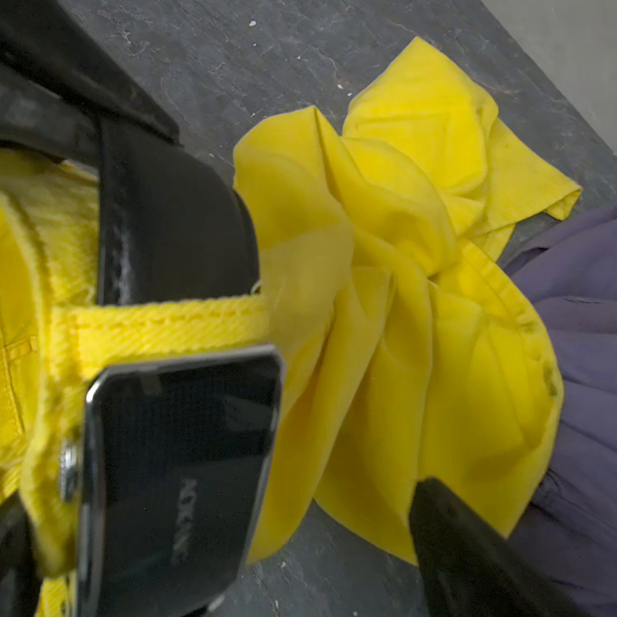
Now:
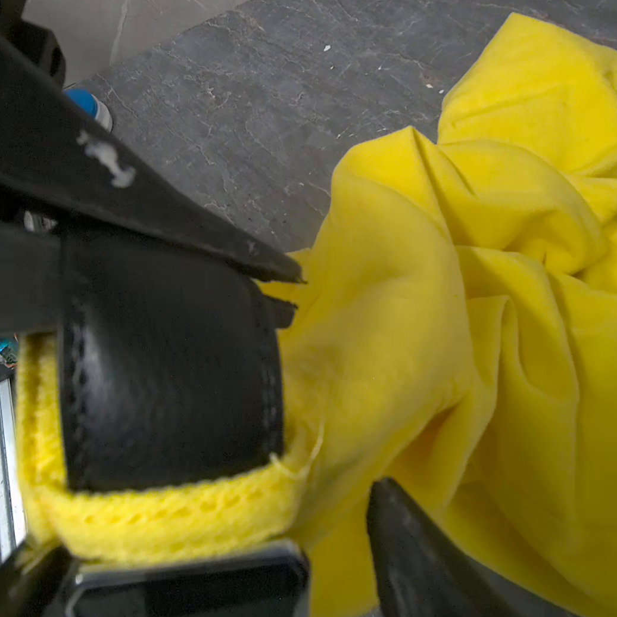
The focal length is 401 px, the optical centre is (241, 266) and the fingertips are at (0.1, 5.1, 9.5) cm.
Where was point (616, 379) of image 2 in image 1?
[458, 365]
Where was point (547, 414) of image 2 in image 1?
[404, 382]
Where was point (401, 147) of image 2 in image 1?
[304, 125]
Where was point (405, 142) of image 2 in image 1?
[307, 120]
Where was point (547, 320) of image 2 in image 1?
[415, 307]
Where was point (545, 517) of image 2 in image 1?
[393, 470]
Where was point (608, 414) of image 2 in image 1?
[449, 392]
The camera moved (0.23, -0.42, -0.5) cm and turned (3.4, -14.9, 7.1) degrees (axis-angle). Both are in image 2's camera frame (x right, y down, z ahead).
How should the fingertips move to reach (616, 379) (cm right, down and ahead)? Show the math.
Match in image 1: (458, 365)
Lens distortion: small, but non-square pixels can throw off triangulation
Estimated depth ≈ 22.2 cm
Right of the camera ≈ 20.9 cm
Down from the camera ≈ 5.9 cm
From the fingertips = (right, down, depth) - fingertips = (20.9, 5.9, 22.2) - (0.1, 5.1, 9.5) = (20.8, 0.8, 12.7) cm
Is that point where the fingertips would close? no
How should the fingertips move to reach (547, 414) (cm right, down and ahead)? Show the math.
Match in image 1: (404, 382)
Lens distortion: small, but non-square pixels can throw off triangulation
Estimated depth ≈ 21.5 cm
Right of the camera ≈ 16.5 cm
Down from the camera ≈ 7.5 cm
From the fingertips = (right, down, depth) - fingertips = (16.5, 7.5, 21.5) - (0.1, 5.1, 9.5) = (16.4, 2.4, 12.0) cm
Is that point where the fingertips would close? no
